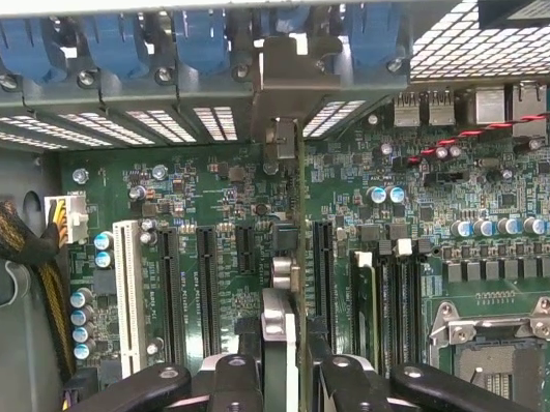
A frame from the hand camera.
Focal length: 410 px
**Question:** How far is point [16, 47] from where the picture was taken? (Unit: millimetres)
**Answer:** 90 millimetres

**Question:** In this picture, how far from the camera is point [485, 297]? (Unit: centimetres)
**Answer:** 22.6 centimetres

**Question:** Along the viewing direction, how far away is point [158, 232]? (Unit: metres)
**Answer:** 0.207 metres

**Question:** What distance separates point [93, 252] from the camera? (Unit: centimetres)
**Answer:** 21.2 centimetres

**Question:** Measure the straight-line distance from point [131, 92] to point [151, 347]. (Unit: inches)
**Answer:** 5.7 inches

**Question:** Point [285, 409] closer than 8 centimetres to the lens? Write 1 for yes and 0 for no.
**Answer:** 0

